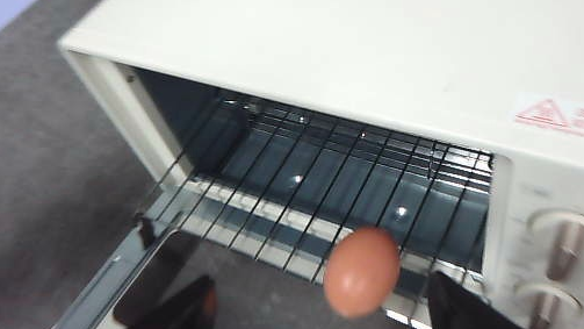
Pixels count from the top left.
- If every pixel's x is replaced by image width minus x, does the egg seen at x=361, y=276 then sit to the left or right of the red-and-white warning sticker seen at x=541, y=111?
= right
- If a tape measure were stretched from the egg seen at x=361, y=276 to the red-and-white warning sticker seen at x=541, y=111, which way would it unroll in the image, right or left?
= right
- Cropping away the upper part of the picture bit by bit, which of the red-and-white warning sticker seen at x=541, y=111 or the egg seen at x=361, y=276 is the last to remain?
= the egg
